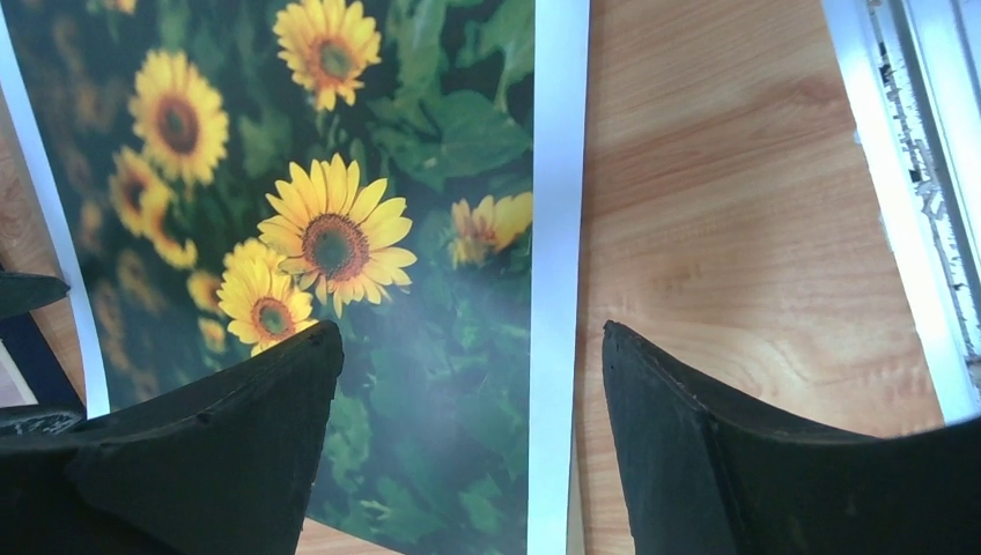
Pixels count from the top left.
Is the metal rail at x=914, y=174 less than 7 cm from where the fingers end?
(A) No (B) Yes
A
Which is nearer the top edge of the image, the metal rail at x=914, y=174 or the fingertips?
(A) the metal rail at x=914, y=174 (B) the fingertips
A
